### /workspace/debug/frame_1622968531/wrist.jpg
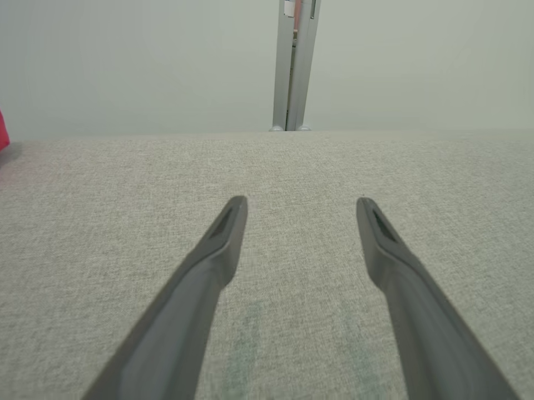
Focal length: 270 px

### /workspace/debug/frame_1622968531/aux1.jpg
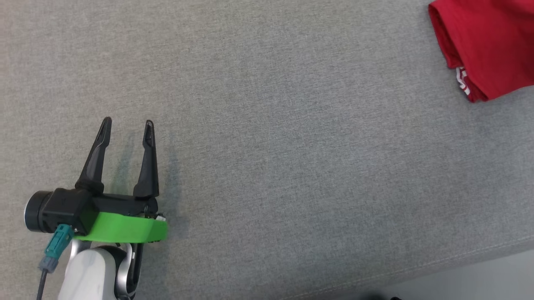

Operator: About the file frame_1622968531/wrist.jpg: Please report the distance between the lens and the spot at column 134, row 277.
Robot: 0.154 metres
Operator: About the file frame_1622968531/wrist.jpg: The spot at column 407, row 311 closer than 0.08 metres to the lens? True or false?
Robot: True
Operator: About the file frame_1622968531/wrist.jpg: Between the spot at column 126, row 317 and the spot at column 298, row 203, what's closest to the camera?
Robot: The spot at column 126, row 317
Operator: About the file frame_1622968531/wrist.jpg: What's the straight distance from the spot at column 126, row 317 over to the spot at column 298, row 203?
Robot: 0.127 metres
